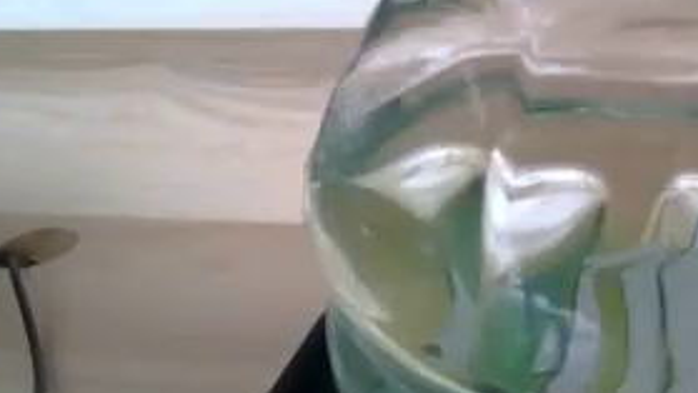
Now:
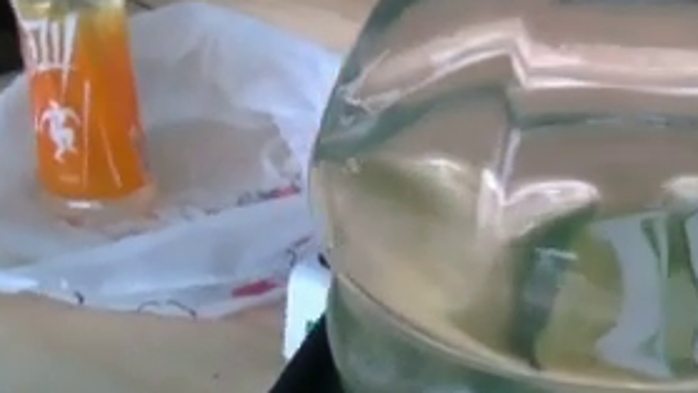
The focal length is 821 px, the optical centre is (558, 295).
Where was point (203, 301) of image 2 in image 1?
out of view
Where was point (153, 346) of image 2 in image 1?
out of view
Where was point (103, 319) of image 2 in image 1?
out of view
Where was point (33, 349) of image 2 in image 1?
out of view
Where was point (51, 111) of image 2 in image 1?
out of view
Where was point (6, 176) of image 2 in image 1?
out of view
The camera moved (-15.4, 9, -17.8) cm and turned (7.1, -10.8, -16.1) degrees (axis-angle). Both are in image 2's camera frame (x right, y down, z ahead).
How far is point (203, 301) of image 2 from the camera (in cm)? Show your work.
Same point in image 1: out of view, so can't triangulate
Depth by eye ≈ 41.8 cm
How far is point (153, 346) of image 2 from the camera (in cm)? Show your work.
Same point in image 1: out of view, so can't triangulate
Depth by eye ≈ 40.4 cm
